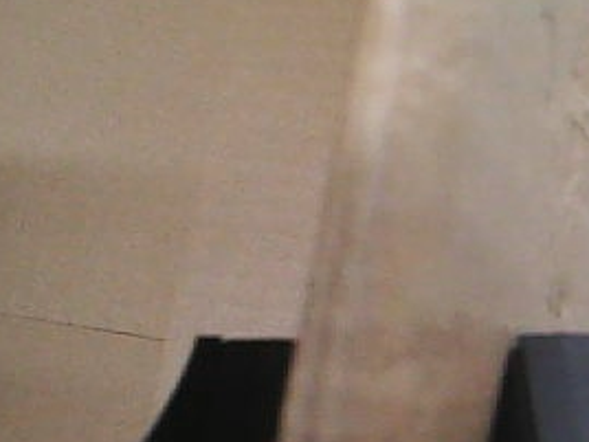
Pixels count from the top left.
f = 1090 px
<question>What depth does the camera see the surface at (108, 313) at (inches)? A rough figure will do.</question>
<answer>15 in.</answer>
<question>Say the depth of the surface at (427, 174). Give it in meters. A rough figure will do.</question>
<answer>0.08 m.</answer>
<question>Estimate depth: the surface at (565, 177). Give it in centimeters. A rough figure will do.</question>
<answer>14 cm.</answer>
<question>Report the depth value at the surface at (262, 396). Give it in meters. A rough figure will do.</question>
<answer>0.10 m.</answer>
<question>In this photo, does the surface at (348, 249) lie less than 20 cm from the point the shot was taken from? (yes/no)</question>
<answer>Yes.</answer>
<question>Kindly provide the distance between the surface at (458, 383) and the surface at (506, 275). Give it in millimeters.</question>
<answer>20 mm.</answer>
